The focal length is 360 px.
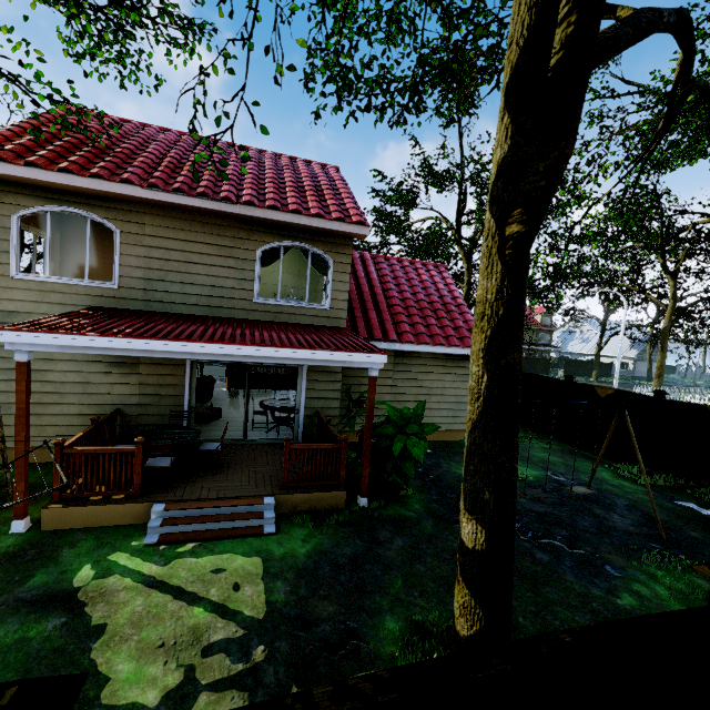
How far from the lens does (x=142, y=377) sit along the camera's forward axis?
8508 mm

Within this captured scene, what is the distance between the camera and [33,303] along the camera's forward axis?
7762mm

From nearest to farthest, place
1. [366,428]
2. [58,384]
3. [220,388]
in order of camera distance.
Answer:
[366,428] < [58,384] < [220,388]

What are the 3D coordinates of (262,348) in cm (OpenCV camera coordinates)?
(-161, -11, 616)

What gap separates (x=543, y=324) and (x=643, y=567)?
52128 mm

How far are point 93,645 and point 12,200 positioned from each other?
8.60 metres

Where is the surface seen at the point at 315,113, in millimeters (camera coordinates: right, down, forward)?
(-638, -3908, 5750)

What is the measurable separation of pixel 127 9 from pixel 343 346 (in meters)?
7.88

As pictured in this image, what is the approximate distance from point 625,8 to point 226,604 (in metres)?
7.76

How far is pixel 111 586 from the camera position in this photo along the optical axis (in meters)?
4.60

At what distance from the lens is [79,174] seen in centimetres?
738

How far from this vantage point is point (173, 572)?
4.93 meters

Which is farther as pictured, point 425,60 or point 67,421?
point 67,421

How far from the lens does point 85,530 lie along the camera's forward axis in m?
5.71

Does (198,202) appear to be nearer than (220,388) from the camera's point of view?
Yes

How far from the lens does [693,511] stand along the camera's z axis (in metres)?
8.10

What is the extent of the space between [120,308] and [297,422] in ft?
16.6

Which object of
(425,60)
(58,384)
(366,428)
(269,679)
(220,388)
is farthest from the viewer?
(220,388)

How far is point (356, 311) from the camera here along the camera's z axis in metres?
11.3

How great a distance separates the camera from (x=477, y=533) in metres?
2.95

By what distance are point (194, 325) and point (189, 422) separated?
2970mm

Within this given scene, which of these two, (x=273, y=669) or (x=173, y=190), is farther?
(x=173, y=190)

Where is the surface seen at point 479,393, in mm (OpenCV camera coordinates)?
(1026, 315, 2918)
